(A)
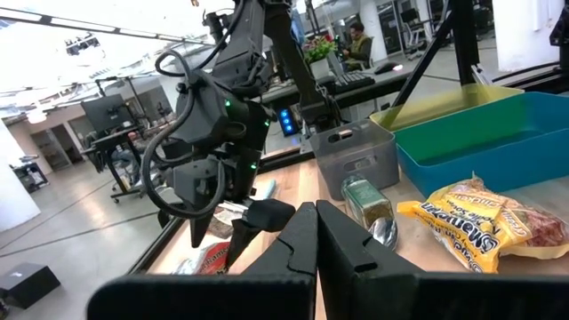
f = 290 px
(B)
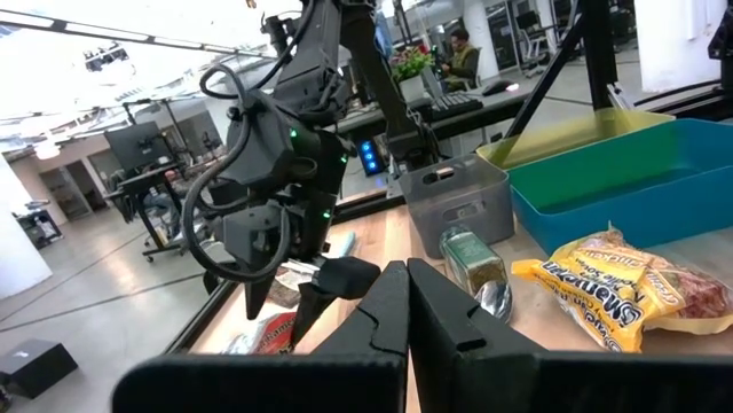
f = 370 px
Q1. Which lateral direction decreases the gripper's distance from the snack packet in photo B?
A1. right

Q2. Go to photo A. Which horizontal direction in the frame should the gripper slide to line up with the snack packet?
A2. right

